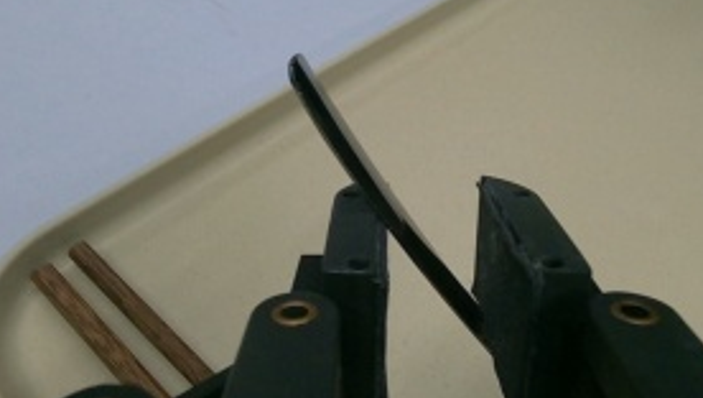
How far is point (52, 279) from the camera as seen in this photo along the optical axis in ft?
0.540

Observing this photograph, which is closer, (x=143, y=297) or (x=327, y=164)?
(x=143, y=297)

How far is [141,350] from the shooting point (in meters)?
0.160

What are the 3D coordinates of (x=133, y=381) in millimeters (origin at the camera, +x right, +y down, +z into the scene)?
(-57, 48, 149)

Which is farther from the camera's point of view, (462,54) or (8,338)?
(462,54)

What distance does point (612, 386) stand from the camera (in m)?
0.063

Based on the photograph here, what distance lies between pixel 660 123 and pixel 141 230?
205 mm

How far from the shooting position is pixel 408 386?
157 millimetres

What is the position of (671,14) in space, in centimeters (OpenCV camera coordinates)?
(16.1, -9.3, 27.0)

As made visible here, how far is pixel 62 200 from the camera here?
19.3 cm

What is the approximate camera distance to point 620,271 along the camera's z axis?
0.182 m

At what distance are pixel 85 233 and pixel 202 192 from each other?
0.126ft

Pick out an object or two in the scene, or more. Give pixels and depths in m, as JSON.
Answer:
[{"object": "spoon handle", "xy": [370, 177], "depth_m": 0.089}]

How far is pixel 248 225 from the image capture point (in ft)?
0.611

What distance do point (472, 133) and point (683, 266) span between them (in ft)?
0.289

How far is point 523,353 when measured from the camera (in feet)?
0.253

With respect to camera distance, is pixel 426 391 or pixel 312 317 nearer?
pixel 312 317

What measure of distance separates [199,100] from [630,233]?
0.170 m
